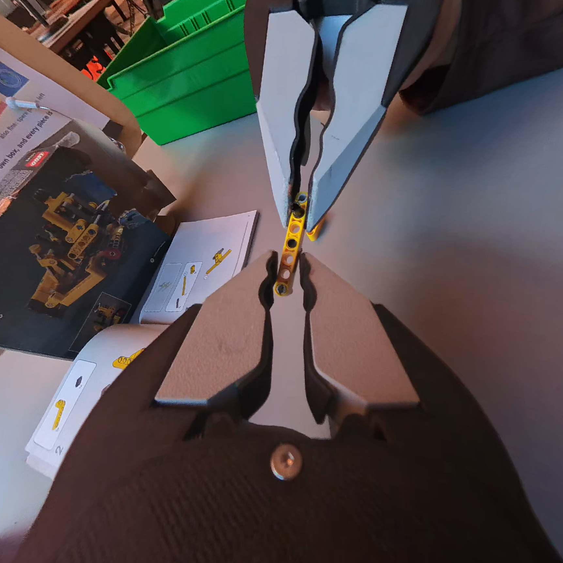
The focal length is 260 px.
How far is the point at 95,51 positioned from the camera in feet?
5.19

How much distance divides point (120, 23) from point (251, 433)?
5937mm

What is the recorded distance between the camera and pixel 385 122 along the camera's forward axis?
252 millimetres

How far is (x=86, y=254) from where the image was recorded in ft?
0.74

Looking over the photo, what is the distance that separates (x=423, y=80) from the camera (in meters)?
0.23

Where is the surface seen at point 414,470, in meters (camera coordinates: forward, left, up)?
(0.048, -0.025, -0.035)

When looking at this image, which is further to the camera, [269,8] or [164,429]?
[269,8]

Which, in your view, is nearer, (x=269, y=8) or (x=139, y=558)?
(x=139, y=558)

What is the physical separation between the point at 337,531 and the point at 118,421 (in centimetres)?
5.1

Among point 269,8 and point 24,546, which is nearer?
point 24,546

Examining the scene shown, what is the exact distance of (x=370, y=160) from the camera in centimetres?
23.5

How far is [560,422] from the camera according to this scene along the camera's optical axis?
0.12 meters

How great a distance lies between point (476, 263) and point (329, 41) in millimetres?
153

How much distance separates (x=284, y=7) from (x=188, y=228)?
0.695ft

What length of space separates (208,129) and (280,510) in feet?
1.49

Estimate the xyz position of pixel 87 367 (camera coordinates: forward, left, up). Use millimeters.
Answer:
(197, 141, -63)

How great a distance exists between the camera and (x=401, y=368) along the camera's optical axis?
0.234 ft

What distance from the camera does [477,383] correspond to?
0.13m

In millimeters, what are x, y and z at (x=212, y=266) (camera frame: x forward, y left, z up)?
(250, 65, 14)

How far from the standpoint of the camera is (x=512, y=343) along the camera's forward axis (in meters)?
0.14

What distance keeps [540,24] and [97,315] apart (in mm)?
418
